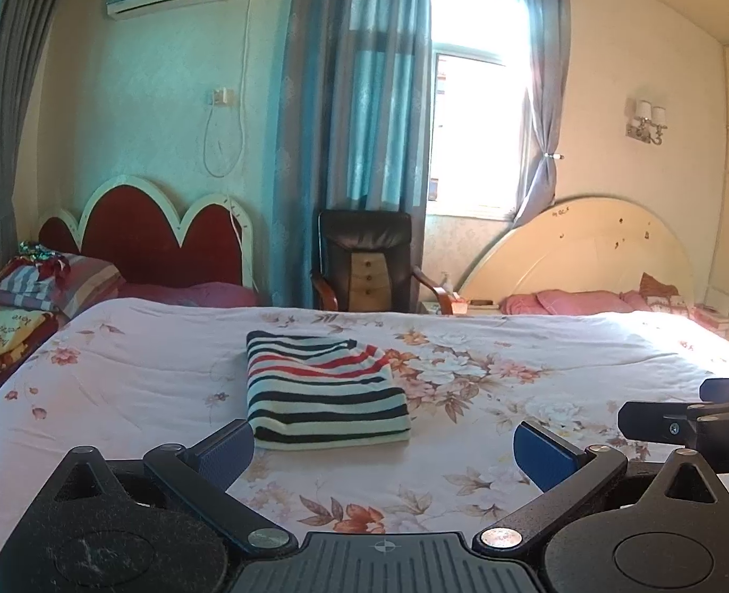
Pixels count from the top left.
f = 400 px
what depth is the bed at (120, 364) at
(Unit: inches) 26.5
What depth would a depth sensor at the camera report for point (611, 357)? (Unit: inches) 29.4
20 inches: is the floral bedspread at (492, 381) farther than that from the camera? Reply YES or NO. YES
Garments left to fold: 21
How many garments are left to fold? 21 garments
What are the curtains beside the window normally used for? They are used to block light and give privacy.
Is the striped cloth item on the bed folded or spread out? Folded
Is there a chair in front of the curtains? Yes, there is
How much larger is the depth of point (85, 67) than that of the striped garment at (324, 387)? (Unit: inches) 45.2
